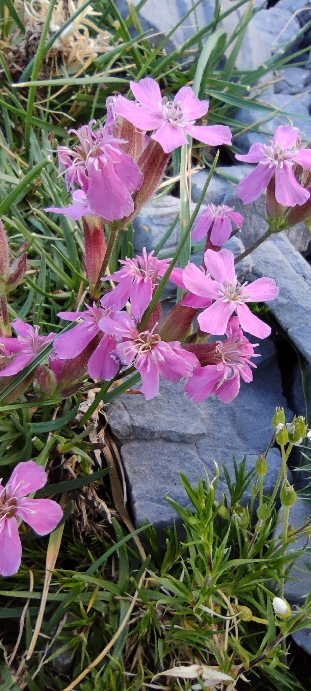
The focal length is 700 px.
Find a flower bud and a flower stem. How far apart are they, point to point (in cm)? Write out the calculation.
Flower bud: at (94, 248), depth ≈ 18.0 cm
Flower stem: at (108, 255), depth ≈ 17.4 cm
Offset in the image plane ≈ 0.5 cm
Depth offset = 18.0 - 17.4 = 0.6 cm
Distance = √(offset in the image plane² + depth offset²) = √(0.5² + 0.6²) = 0.8 cm
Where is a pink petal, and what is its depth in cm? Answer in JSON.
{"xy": [107, 192], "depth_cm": 14.7}
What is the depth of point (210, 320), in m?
0.157
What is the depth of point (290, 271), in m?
0.252
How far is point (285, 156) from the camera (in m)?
0.177
